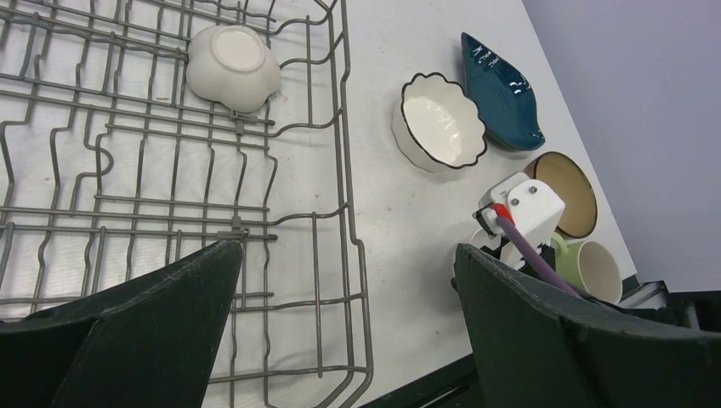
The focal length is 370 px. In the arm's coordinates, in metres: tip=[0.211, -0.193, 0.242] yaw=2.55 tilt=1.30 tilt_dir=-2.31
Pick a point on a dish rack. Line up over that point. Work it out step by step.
Dish rack: at (149, 173)
Going straight down, the gripper lands at: (239, 307)
Error right in the image ≈ -0.097 m
Error up in the image ≈ 0.114 m
Image right, in the arm's axes = (cos(yaw), sin(yaw)) = (cos(2.55), sin(2.55)) = (-0.830, 0.558)
Image up, in the arm's axes = (-sin(yaw), cos(yaw)) = (-0.558, -0.830)
Move = error right × image right + error up × image up = -0.097 × (-0.830, 0.558) + 0.114 × (-0.558, -0.830) = (0.017, -0.149) m
Target = tip + move = (0.211, -0.193) + (0.017, -0.149) = (0.228, -0.342) m
Distance to move = √(0.017² + (-0.149)²) = 0.150 m
Already lined up (within 0.02 m)? 0.150 ≥ 0.02, so no
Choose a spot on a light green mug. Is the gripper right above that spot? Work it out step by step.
Light green mug: at (581, 252)
Going straight down, the gripper lands at: (239, 307)
Error right in the image ≈ 0.393 m
Error up in the image ≈ 0.080 m
Image right, in the arm's axes = (cos(yaw), sin(yaw)) = (cos(2.55), sin(2.55)) = (-0.830, 0.558)
Image up, in the arm's axes = (-sin(yaw), cos(yaw)) = (-0.558, -0.830)
Move = error right × image right + error up × image up = 0.393 × (-0.830, 0.558) + 0.080 × (-0.558, -0.830) = (-0.371, 0.153) m
Target = tip + move = (0.211, -0.193) + (-0.371, 0.153) = (-0.160, -0.040) m
Distance to move = √((-0.371)² + 0.153²) = 0.401 m
Lined up (within 0.02 m)? 0.401 ≥ 0.02, so no
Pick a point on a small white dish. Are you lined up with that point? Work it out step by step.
Small white dish: at (234, 68)
Going straight down, the gripper lands at: (239, 307)
Error right in the image ≈ -0.042 m
Error up in the image ≈ 0.219 m
Image right, in the arm's axes = (cos(yaw), sin(yaw)) = (cos(2.55), sin(2.55)) = (-0.830, 0.558)
Image up, in the arm's axes = (-sin(yaw), cos(yaw)) = (-0.558, -0.830)
Move = error right × image right + error up × image up = -0.042 × (-0.830, 0.558) + 0.219 × (-0.558, -0.830) = (-0.087, -0.205) m
Target = tip + move = (0.211, -0.193) + (-0.087, -0.205) = (0.124, -0.398) m
Distance to move = √((-0.087)² + (-0.205)²) = 0.223 m
Lined up (within 0.02 m)? 0.223 ≥ 0.02, so no
